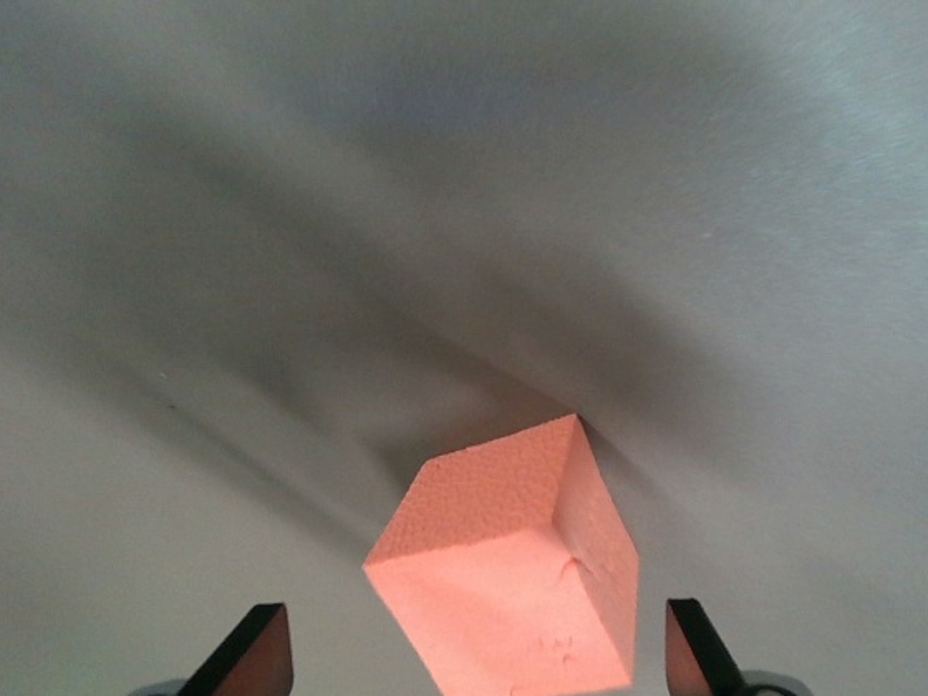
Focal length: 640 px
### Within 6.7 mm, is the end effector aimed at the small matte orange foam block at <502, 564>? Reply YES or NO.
NO

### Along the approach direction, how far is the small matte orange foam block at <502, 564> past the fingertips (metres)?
~0.007 m

